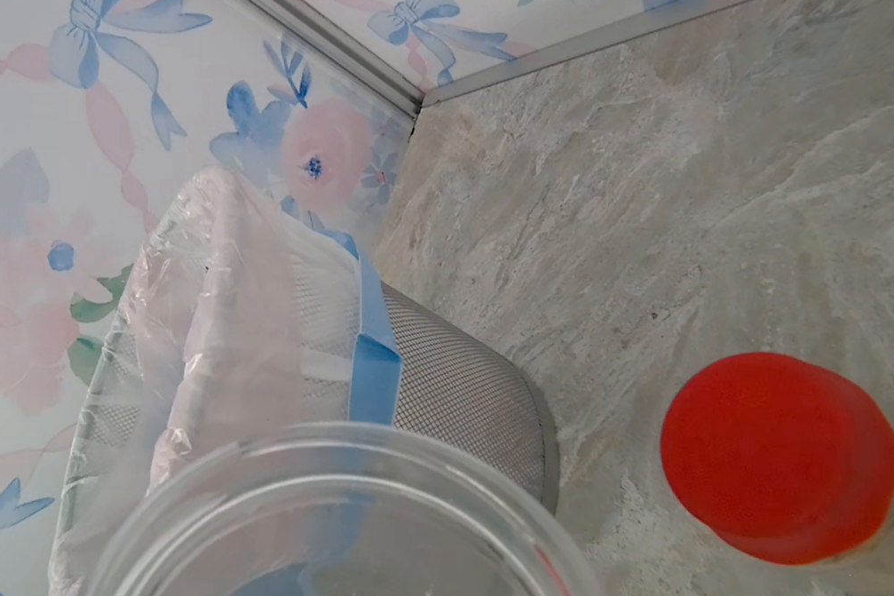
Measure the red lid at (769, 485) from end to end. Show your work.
Physical size ≈ 6.7 cm
Edges: (746, 552), (811, 365)
Size in the image = √((811 - 746)² + (552 - 365)²) = 198 px
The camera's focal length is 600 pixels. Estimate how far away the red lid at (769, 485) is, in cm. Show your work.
Distance = focal length × physical size / size in the image = 600 × 6.7 / 198 = 20.3 cm
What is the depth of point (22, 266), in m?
0.637
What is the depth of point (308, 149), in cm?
78.6
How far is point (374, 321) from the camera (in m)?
0.336
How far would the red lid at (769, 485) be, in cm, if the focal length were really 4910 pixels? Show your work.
Distance = focal length × physical size / size in the image = 4910 × 6.7 / 198 = 166.1 cm
